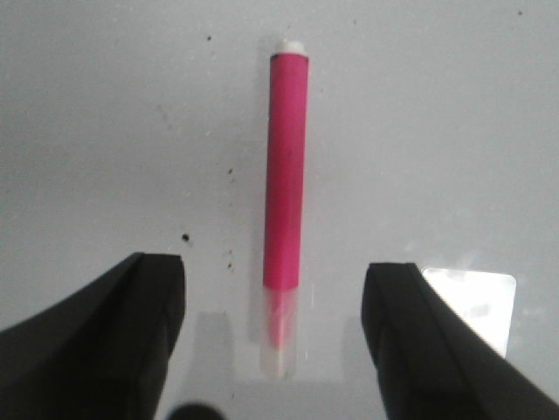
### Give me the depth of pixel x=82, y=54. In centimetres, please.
roughly 19.5 centimetres

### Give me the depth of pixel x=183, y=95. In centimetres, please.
roughly 19.4 centimetres

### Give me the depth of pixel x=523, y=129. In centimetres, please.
roughly 18.9 centimetres

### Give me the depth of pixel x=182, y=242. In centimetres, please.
roughly 19.7 centimetres

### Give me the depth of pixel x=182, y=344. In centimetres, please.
roughly 19.9 centimetres

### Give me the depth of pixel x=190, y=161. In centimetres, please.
roughly 19.6 centimetres

